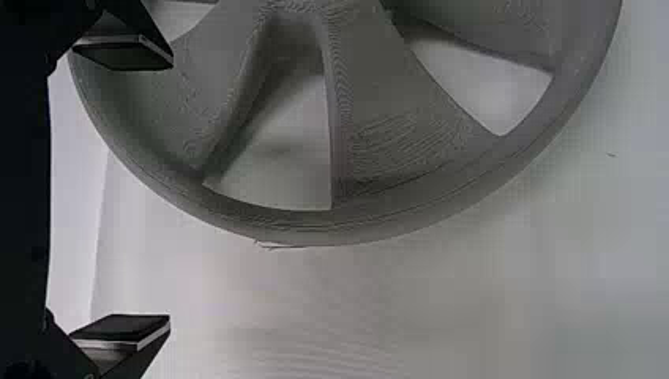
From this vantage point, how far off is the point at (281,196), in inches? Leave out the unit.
7.9
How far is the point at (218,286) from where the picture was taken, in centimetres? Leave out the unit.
19.7
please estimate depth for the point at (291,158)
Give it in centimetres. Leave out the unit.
20.4
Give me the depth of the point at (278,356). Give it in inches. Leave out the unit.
7.3
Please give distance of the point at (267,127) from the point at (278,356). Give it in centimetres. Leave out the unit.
13.2
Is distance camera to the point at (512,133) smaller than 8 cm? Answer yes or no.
no
